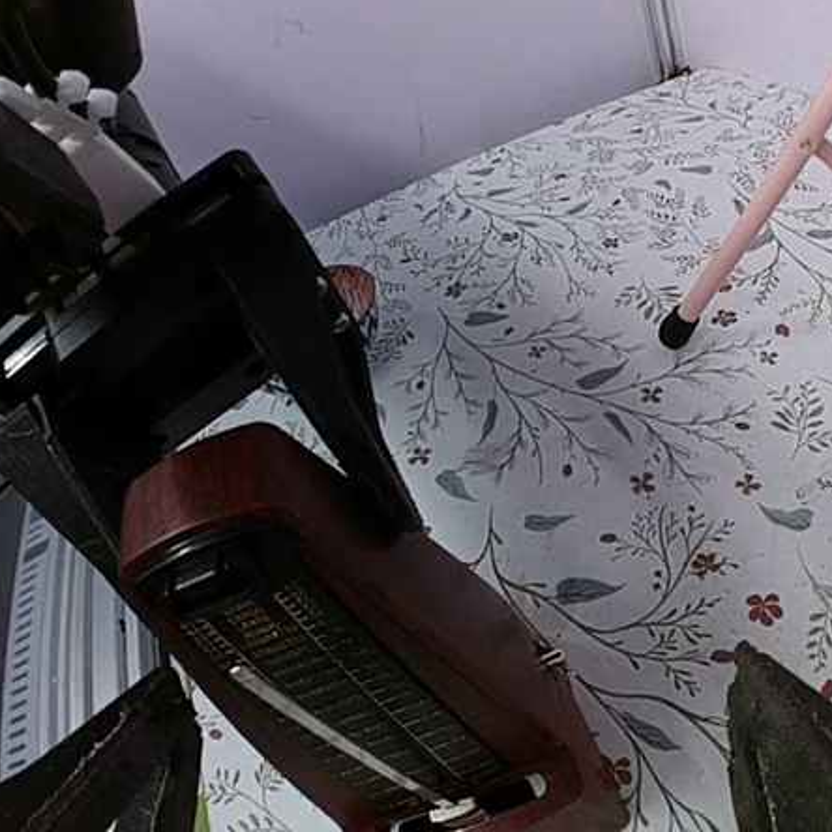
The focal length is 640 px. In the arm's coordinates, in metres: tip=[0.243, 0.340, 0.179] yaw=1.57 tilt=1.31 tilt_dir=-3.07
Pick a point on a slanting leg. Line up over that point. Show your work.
Slanting leg: at (677, 330)
Where the gripper would land: (565, 810)
Error right in the image ~ 0.095 m
Error up in the image ~ 0.255 m
Image right, in the arm's axes = (cos(yaw), sin(yaw)) = (cos(1.57), sin(1.57)) = (0.001, 1.000)
Image up, in the arm's axes = (-sin(yaw), cos(yaw)) = (-1.000, 0.001)
Move = error right * image right + error up * image up = 0.095 * (0.001, 1.000) + 0.255 * (-1.000, 0.001) = (-0.255, 0.095) m
New position = tip + move = (0.243, 0.340) + (-0.255, 0.095) = (-0.012, 0.435) m
Distance to move = sqrt((-0.255)**2 + 0.095**2) = 0.272 m
Lined up before moving (within 0.02 m)? 0.272 >= 0.02, so no
